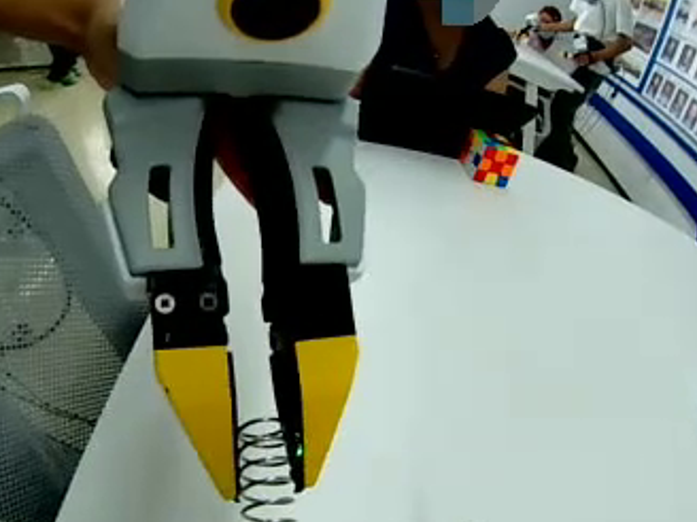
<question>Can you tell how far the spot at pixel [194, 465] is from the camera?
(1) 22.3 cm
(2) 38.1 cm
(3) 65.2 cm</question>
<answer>1</answer>
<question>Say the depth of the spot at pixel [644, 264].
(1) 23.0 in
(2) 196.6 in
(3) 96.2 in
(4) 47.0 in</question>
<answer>1</answer>
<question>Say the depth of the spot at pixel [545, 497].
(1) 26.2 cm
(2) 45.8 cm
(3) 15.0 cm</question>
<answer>1</answer>
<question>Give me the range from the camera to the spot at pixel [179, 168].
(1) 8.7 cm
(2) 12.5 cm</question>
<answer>2</answer>
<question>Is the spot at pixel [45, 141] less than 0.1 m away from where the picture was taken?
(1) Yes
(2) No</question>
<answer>2</answer>
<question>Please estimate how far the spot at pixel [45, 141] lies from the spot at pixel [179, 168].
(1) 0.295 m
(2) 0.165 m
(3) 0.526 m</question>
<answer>2</answer>
